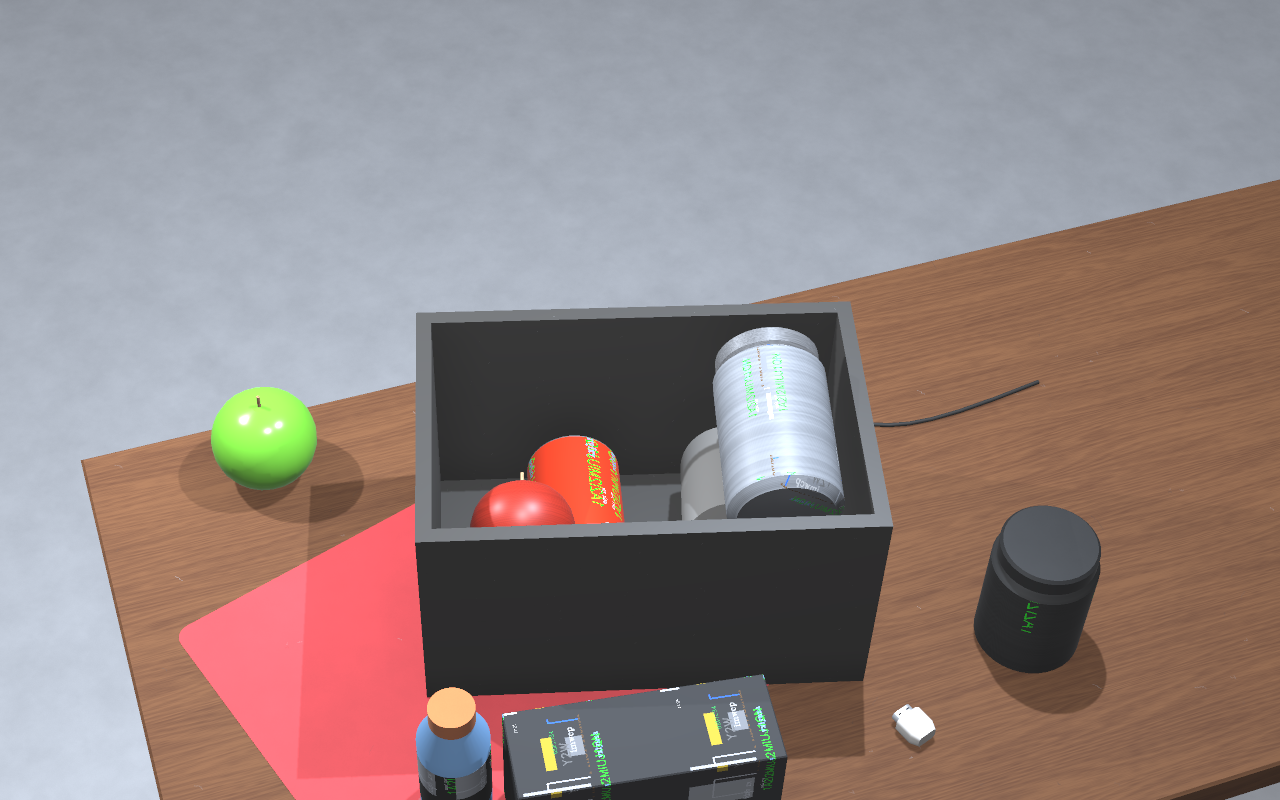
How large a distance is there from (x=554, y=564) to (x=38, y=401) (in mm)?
1360

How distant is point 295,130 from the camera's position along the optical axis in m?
2.85

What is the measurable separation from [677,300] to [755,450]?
132.3 centimetres

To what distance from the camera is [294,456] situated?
1.50 m

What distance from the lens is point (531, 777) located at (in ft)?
4.17

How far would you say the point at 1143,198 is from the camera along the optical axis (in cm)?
280.8

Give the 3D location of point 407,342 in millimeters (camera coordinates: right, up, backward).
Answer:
(-288, 71, -2585)

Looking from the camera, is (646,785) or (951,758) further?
(951,758)

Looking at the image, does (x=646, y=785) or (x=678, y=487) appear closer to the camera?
(x=646, y=785)

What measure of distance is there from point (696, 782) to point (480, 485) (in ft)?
1.13

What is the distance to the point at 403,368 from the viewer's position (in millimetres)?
2555

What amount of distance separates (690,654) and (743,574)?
9.1 centimetres

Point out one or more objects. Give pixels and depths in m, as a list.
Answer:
- jar [1037,589]: 1.378 m

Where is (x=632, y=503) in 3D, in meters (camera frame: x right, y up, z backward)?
(-0.006, -0.076, -1.535)

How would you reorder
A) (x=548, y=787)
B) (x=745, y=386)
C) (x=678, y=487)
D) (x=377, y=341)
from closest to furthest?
(x=548, y=787)
(x=745, y=386)
(x=678, y=487)
(x=377, y=341)

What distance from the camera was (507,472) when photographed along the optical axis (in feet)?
5.06

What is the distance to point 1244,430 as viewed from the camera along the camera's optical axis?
1.61m

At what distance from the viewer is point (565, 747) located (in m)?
1.29
